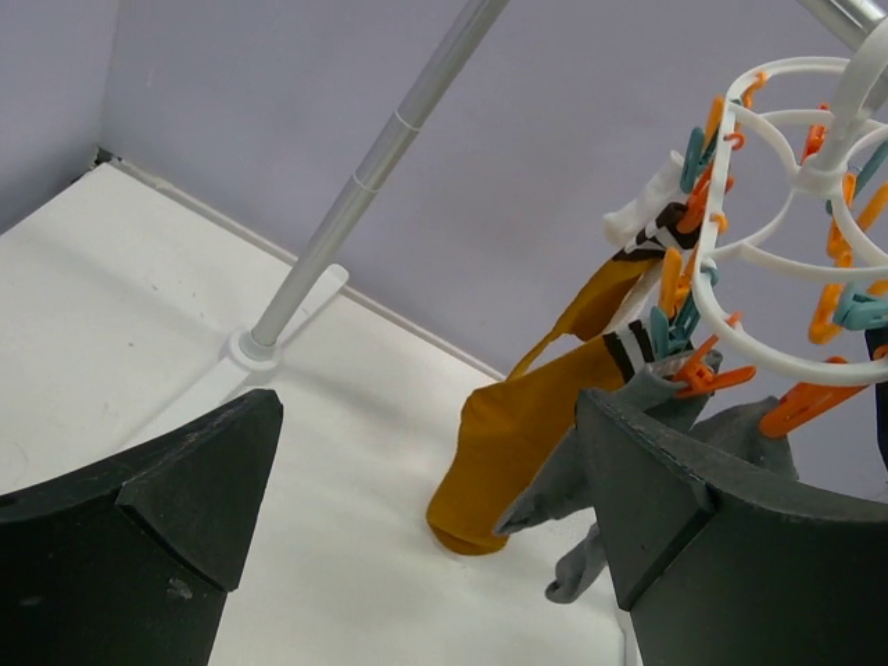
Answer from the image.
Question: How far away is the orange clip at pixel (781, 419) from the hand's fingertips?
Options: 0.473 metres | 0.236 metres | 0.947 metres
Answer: 0.236 metres

